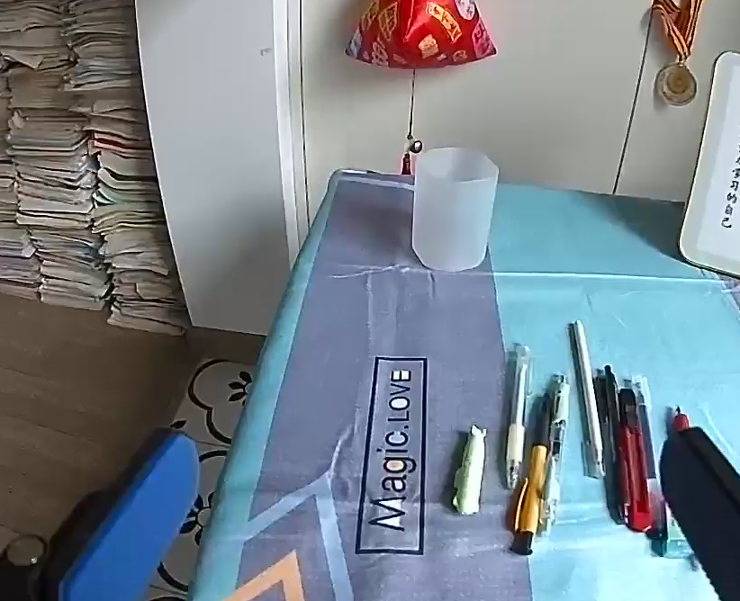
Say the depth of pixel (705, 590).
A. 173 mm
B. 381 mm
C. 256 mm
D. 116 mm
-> C. 256 mm
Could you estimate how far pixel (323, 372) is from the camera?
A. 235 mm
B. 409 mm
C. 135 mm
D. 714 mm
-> B. 409 mm
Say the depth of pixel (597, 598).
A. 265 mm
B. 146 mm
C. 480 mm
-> A. 265 mm
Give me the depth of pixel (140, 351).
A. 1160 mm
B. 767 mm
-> A. 1160 mm
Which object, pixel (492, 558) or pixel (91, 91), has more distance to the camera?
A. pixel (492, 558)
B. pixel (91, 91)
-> B. pixel (91, 91)
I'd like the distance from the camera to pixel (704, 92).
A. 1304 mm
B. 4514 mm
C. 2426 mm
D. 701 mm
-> D. 701 mm
